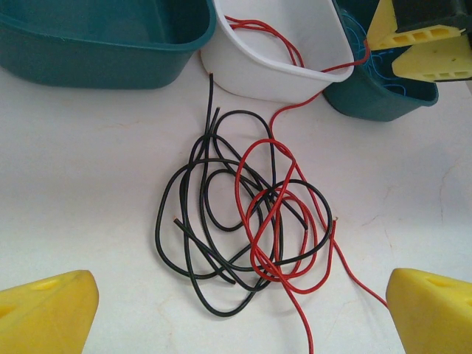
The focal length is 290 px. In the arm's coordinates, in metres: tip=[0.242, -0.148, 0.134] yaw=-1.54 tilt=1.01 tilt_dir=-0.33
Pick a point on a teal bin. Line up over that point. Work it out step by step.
Teal bin: at (76, 43)
Spot straight below the gripper: (151, 304)
Error right in the image ≈ -0.076 m
Error up in the image ≈ 0.134 m
Image right, in the arm's axes = (cos(yaw), sin(yaw)) = (cos(-1.54), sin(-1.54)) = (0.031, -1.000)
Image up, in the arm's axes = (-sin(yaw), cos(yaw)) = (1.000, 0.031)
Move = error right * image right + error up * image up = -0.076 * (0.031, -1.000) + 0.134 * (1.000, 0.031) = (0.132, 0.080) m
Goal = tip + move = (0.242, -0.148) + (0.132, 0.080) = (0.374, -0.068) m
Length of the move = sqrt(0.132^2 + 0.080^2) = 0.154 m
Lined up to begin with (within 0.02 m)? 0.154 >= 0.02, so no
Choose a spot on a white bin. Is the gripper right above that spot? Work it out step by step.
White bin: at (249, 63)
Spot straight below the gripper: (151, 304)
Error right in the image ≈ 0.046 m
Error up in the image ≈ 0.186 m
Image right, in the arm's axes = (cos(yaw), sin(yaw)) = (cos(-1.54), sin(-1.54)) = (0.031, -1.000)
Image up, in the arm's axes = (-sin(yaw), cos(yaw)) = (1.000, 0.031)
Move = error right * image right + error up * image up = 0.046 * (0.031, -1.000) + 0.186 * (1.000, 0.031) = (0.187, -0.040) m
Goal = tip + move = (0.242, -0.148) + (0.187, -0.040) = (0.429, -0.188) m
Length of the move = sqrt(0.187^2 + (-0.040)^2) = 0.191 m
Lined up (within 0.02 m)? 0.191 >= 0.02, so no
